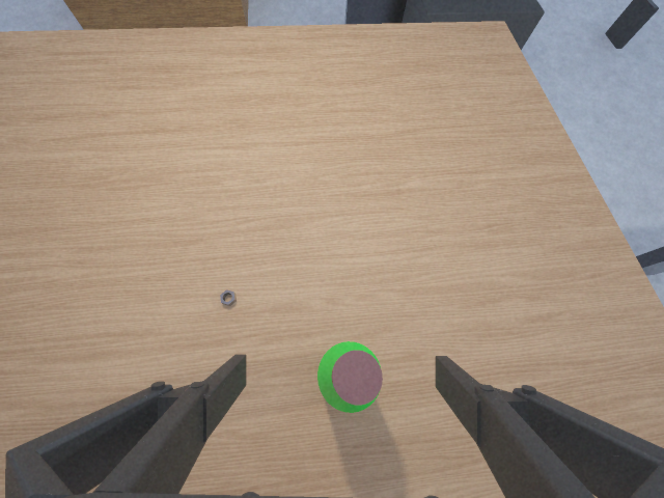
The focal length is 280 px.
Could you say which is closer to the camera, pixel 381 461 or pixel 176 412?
pixel 176 412

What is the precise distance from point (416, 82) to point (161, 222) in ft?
1.56

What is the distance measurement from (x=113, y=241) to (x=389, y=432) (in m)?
0.40

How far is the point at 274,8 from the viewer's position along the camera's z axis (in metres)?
1.68

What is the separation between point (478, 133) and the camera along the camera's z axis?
0.46 meters

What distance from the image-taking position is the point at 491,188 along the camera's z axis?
42.0 centimetres

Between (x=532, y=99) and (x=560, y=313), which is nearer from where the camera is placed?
(x=560, y=313)

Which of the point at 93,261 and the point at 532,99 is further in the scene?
the point at 532,99

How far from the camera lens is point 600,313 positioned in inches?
13.82

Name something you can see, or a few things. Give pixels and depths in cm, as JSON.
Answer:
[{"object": "bottle", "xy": [350, 377], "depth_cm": 16.9}, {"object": "nut", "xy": [224, 295], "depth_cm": 33.7}]

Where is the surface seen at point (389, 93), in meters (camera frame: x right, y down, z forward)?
(0.100, -0.268, 0.492)

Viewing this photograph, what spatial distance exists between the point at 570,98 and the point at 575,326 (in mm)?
1705

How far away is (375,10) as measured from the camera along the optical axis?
1.30 meters

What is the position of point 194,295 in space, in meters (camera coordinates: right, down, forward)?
(-0.165, 0.056, 0.342)

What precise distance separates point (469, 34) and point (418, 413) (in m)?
0.68

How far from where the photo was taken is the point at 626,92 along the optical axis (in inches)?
59.11

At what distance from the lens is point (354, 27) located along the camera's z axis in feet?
1.84

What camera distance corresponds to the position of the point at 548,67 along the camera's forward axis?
1.56 metres
